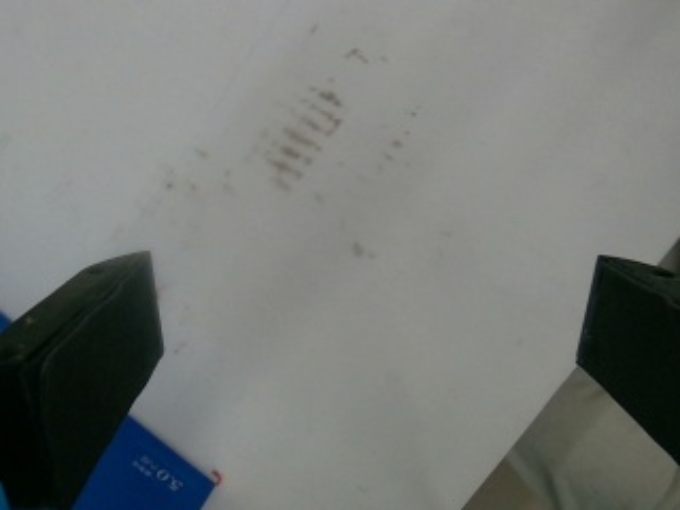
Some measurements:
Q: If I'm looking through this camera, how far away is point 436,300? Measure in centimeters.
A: Approximately 31.1 cm
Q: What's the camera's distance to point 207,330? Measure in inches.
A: Approximately 12.4 in
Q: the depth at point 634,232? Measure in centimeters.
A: Approximately 30.7 cm
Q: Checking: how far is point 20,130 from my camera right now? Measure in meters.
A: Approximately 0.316 m
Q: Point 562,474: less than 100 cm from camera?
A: Yep
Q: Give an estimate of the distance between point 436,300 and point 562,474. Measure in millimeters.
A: Approximately 258 mm
